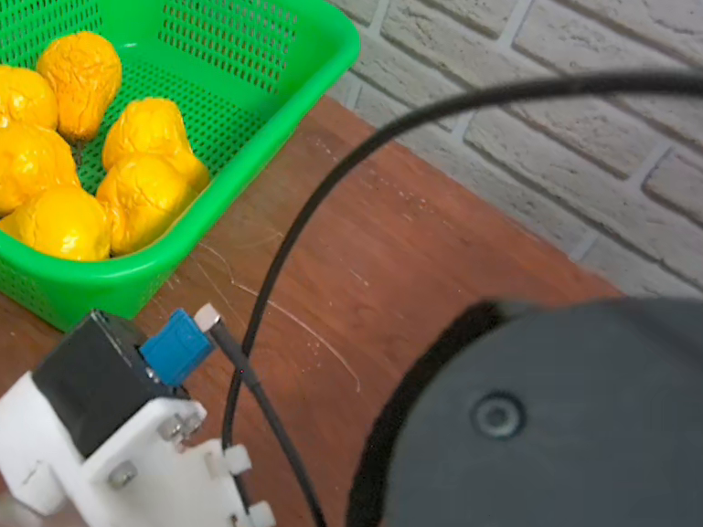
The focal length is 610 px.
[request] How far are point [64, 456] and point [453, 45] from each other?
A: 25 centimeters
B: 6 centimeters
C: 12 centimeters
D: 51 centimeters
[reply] D
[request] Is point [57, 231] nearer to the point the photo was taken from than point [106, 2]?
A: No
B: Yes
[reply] B
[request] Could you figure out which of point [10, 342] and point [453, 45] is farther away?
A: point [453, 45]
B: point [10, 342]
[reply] A
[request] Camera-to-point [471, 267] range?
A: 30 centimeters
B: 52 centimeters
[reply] B
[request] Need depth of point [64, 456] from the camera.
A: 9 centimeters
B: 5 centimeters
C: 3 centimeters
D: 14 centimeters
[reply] D
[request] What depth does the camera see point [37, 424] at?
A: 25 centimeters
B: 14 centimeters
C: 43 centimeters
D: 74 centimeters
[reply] B
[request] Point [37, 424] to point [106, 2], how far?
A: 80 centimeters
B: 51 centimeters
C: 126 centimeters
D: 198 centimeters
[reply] B
